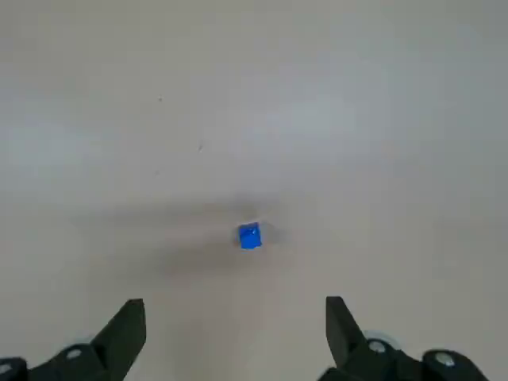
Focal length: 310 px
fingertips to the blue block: 31.6 cm
